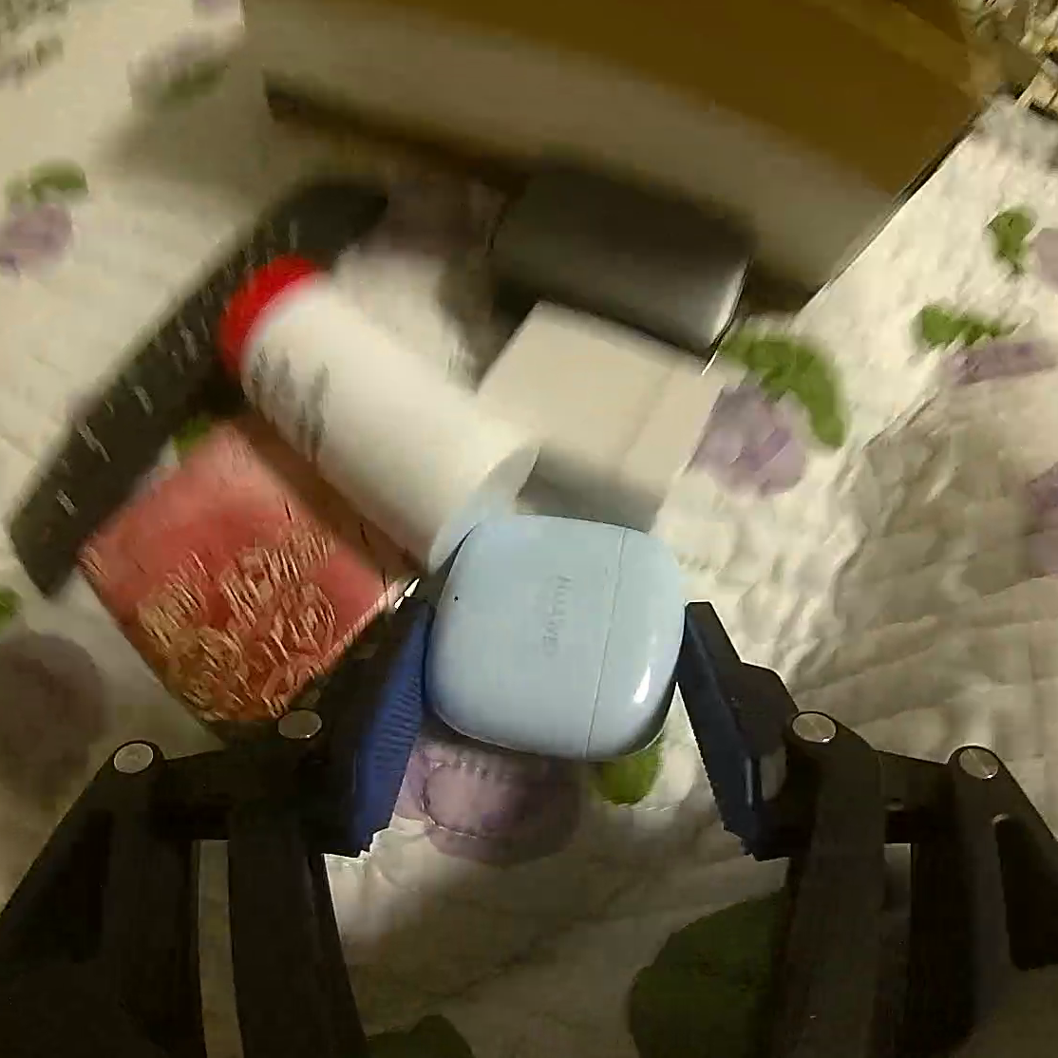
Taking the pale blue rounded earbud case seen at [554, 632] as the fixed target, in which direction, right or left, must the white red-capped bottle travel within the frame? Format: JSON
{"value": "right"}
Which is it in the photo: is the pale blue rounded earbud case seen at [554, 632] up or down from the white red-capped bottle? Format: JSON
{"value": "down"}
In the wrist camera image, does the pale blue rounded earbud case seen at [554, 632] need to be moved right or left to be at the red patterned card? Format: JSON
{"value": "left"}
